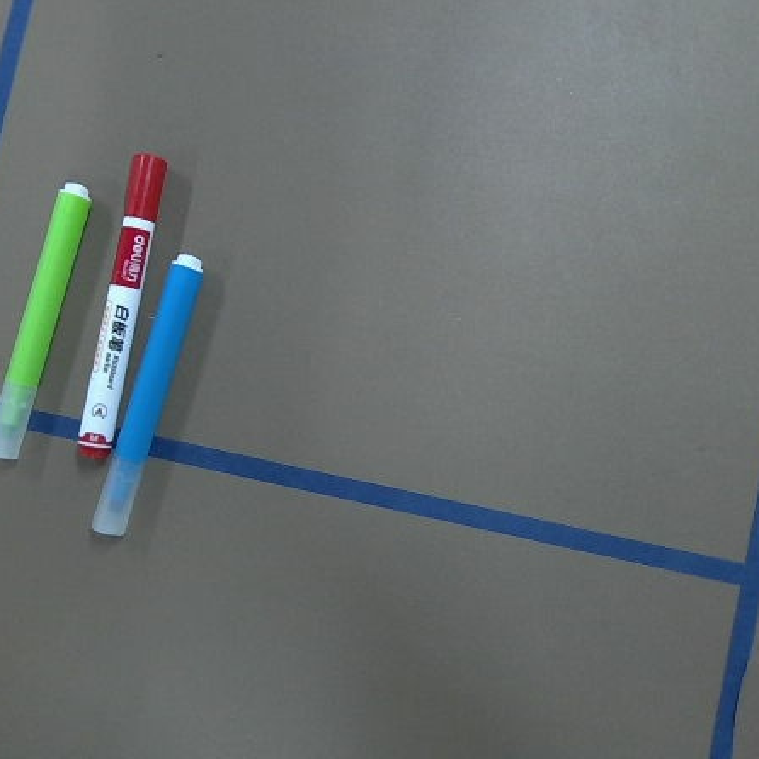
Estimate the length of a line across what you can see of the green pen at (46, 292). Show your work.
Physical size: about 13.4 cm
Opposite edges: (0, 457), (78, 184)
Size in the image = sqrt((78 - 0)^2 + (457 - 184)^2) = 284 px
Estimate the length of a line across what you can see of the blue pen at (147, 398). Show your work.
Physical size: about 13.4 cm
Opposite edges: (106, 533), (192, 255)
Size in the image = sqrt((192 - 106)^2 + (533 - 255)^2) = 291 px
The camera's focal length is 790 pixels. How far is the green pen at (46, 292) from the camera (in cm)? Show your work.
Depth = focal length * physical size / size in the image = 790 * 13.4 / 284 = 37.3 cm
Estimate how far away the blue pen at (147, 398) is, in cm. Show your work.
Depth = focal length * physical size / size in the image = 790 * 13.4 / 291 = 36.4 cm
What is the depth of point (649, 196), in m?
0.37
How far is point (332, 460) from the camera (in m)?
0.37
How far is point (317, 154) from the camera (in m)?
0.38
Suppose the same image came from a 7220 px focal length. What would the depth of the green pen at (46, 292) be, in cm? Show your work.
Depth = focal length * physical size / size in the image = 7220 * 13.4 / 284 = 340.7 cm
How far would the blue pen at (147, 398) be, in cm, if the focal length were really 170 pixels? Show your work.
Depth = focal length * physical size / size in the image = 170 * 13.4 / 291 = 7.8 cm
